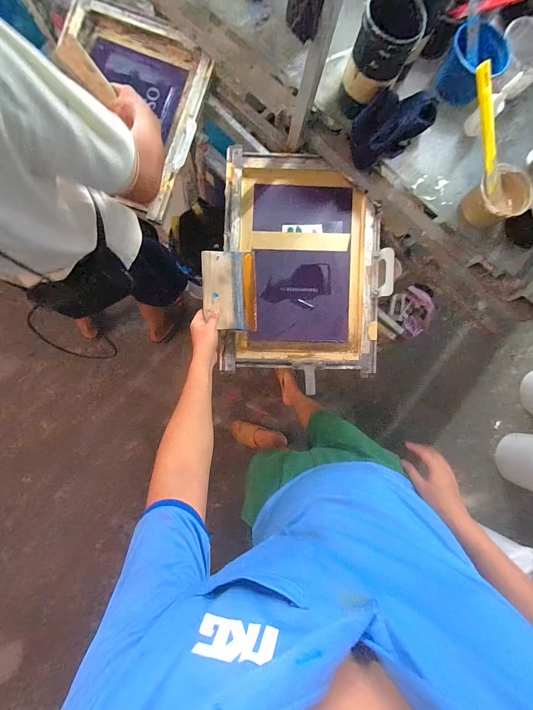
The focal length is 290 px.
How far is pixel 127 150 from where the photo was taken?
0.379 metres

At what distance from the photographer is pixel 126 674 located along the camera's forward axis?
0.201 metres

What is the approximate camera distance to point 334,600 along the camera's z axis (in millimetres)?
237

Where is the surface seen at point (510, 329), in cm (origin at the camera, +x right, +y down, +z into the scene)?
(117.3, -12.4, 137.0)

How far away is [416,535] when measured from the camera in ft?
1.019

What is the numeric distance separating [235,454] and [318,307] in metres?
0.865

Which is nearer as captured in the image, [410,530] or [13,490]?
[410,530]

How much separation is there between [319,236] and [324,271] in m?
0.091

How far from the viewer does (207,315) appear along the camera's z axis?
64.7cm

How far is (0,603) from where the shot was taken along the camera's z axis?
4.044 ft

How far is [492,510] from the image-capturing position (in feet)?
4.621

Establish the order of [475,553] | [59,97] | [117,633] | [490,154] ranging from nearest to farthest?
[117,633]
[59,97]
[475,553]
[490,154]

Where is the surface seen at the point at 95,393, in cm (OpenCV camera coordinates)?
(-73.1, 16.4, 121.7)

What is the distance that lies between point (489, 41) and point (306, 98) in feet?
1.351

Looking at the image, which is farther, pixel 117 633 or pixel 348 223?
pixel 348 223

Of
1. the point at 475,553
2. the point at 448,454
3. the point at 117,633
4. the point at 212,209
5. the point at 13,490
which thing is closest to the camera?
the point at 117,633

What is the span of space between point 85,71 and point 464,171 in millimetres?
808

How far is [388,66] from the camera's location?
524 millimetres

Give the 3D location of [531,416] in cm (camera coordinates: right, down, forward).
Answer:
(135.0, 31.5, 145.3)

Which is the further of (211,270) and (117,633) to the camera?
(211,270)

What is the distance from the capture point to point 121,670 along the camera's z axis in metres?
0.203

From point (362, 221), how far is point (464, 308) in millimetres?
353

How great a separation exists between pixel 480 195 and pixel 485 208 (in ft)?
0.096
